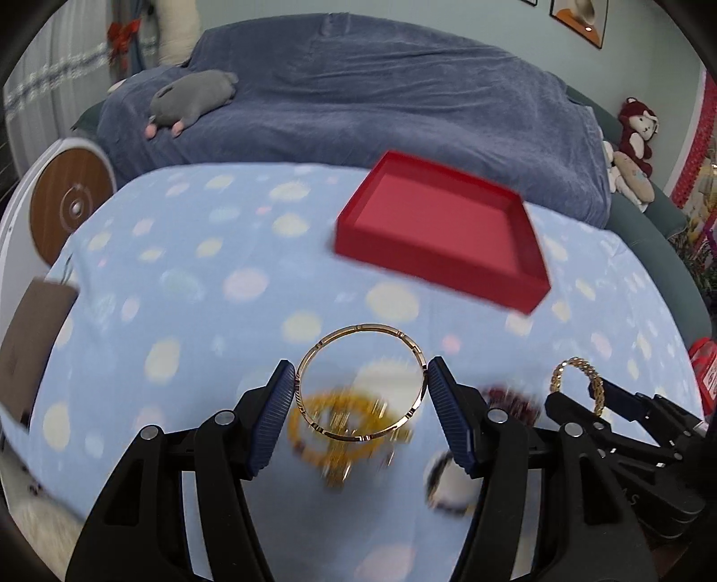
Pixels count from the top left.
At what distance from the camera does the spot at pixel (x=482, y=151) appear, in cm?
81.6 centimetres
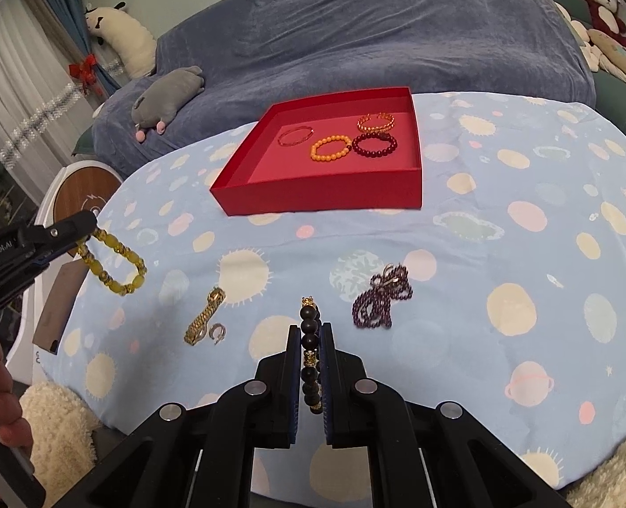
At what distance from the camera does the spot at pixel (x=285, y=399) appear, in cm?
6.9 centimetres
